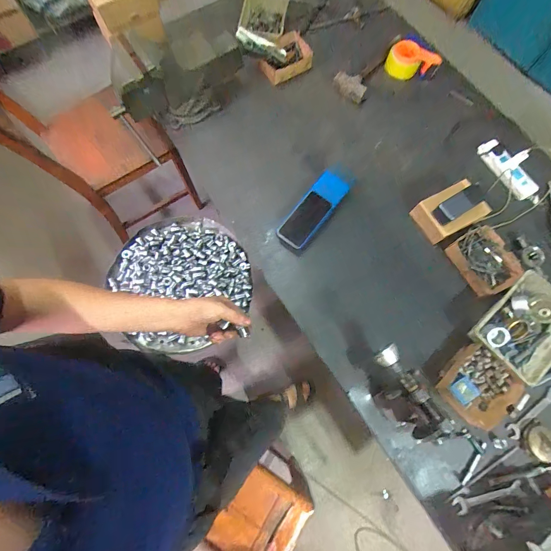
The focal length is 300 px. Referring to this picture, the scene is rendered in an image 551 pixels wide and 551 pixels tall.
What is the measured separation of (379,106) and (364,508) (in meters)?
1.563

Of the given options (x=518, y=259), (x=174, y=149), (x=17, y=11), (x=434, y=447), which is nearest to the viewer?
(x=434, y=447)

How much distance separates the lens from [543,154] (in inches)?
34.33

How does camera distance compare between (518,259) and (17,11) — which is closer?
(518,259)

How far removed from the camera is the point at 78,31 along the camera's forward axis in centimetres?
132.3

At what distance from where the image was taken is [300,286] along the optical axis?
84.3 centimetres

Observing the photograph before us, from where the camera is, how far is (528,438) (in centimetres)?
71.2

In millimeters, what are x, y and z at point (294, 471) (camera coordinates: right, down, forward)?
(76, 771, 1175)

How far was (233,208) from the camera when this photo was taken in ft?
4.644

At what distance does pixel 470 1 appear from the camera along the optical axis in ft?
5.111

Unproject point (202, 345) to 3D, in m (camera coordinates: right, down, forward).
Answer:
(-0.196, 0.188, 0.806)

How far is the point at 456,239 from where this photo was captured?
838mm

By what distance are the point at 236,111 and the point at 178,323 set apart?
0.840 m

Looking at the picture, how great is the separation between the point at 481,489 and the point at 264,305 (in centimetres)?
92.1

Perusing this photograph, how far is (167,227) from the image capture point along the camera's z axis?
0.856m

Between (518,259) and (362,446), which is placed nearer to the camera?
(518,259)

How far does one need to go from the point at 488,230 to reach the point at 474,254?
80 mm

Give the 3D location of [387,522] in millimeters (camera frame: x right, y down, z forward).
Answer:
(457, 1005, 1216)

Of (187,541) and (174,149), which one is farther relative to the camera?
(174,149)

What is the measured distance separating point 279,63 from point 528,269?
38.71 inches

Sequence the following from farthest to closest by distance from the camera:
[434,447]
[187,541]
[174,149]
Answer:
[174,149]
[434,447]
[187,541]

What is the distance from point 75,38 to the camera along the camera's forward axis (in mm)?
1391

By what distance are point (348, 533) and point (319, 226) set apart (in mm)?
1194
